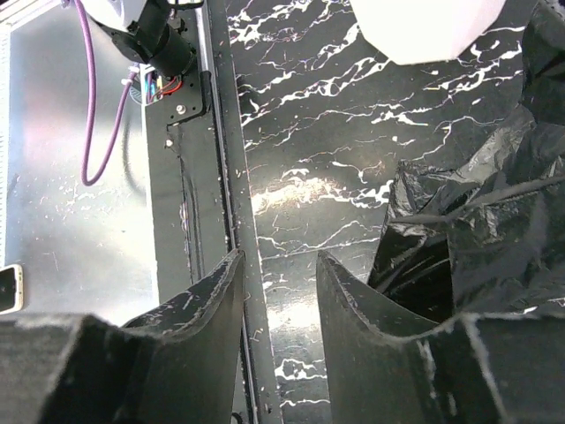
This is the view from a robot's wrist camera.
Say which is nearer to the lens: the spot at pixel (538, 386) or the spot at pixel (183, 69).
The spot at pixel (538, 386).

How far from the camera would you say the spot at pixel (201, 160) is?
19.9 in.

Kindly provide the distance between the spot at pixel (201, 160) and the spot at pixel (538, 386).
19.9 in.

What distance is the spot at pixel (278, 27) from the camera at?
19.5 in.

